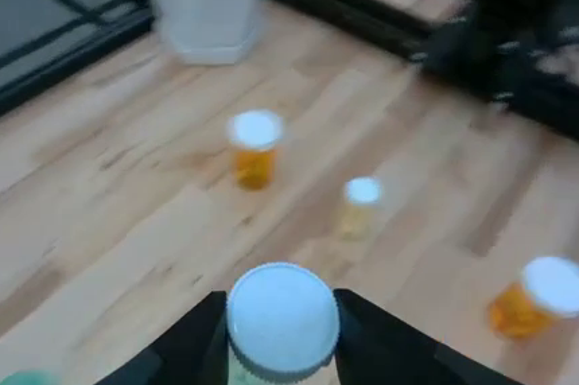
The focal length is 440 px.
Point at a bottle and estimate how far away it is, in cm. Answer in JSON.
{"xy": [550, 295], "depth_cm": 30.6}
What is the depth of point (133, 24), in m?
0.571
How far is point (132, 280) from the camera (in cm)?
38.4
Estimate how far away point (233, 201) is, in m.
0.433
